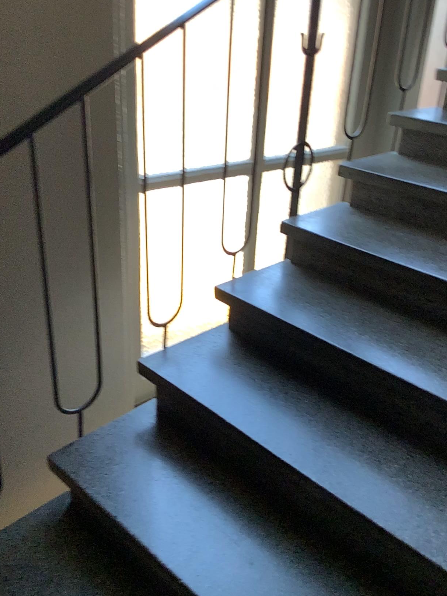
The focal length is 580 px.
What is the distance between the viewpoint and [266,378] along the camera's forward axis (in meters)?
1.70

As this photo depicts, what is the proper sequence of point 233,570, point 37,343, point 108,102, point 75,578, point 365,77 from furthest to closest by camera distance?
point 365,77
point 37,343
point 108,102
point 75,578
point 233,570

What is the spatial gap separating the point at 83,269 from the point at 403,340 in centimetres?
102

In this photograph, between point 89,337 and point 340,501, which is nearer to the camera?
point 340,501

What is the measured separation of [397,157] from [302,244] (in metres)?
0.61

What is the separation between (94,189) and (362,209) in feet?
3.16

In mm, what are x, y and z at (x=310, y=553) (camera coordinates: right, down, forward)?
(201, 587, 1356)

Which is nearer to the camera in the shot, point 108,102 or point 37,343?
point 108,102

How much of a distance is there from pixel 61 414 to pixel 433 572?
4.38ft

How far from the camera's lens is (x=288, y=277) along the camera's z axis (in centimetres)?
196

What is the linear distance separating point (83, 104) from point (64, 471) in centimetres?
102

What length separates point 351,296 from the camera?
1.85 metres

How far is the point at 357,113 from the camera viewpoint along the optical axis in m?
2.60

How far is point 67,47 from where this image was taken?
62.0 inches

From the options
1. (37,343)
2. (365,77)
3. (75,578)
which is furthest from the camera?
(365,77)

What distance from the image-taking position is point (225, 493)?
1.50m

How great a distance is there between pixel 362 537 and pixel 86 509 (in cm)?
69

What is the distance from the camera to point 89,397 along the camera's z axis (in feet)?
6.93

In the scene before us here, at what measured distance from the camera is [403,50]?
8.69 ft

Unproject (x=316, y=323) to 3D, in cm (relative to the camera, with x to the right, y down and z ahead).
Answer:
(27, 7, 167)

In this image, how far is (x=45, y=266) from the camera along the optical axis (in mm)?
1798

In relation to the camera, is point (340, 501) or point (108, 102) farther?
point (108, 102)

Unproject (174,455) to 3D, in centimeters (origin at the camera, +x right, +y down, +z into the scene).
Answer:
(-14, 43, 161)
